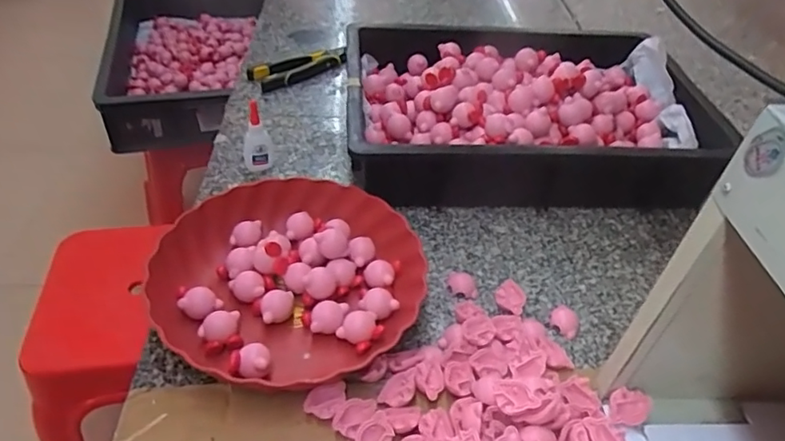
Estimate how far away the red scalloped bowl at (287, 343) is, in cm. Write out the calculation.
Edges: (143, 284), (426, 282)
True size ≈ 26.6 cm
Size in pixels = √((426 − 143)² + (284 − 282)²) = 283 px
Focal length ≈ 560 px
Distance from the camera = focal length × true size ÷ size in pixels = 560 × 26.6 ÷ 283 = 52.6 cm
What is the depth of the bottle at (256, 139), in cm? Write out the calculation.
Edges: (255, 99), (255, 172)
True size ≈ 8.5 cm
Size in pixels = 172 − 99 = 73 px
Distance from the camera = focal length × true size ÷ size in pixels = 560 × 8.5 ÷ 73 = 65.2 cm
